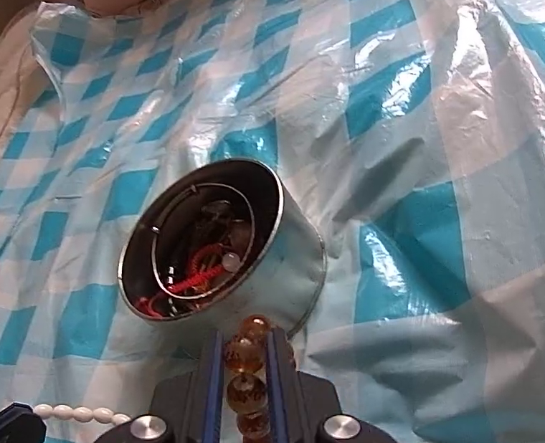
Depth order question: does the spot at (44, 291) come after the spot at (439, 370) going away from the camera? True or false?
True.
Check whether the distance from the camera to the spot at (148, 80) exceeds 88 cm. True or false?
False.
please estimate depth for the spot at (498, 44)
19.0 cm, roughly.
